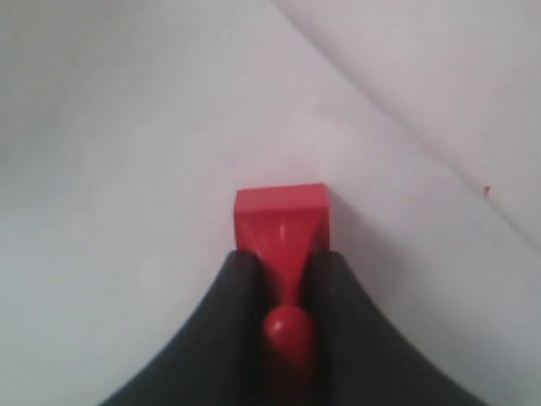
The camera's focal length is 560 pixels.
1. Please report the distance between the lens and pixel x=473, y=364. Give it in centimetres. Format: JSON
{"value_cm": 14.5}
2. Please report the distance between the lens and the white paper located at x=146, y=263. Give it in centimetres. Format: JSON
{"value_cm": 14.0}
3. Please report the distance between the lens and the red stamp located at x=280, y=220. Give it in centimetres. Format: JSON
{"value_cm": 11.0}
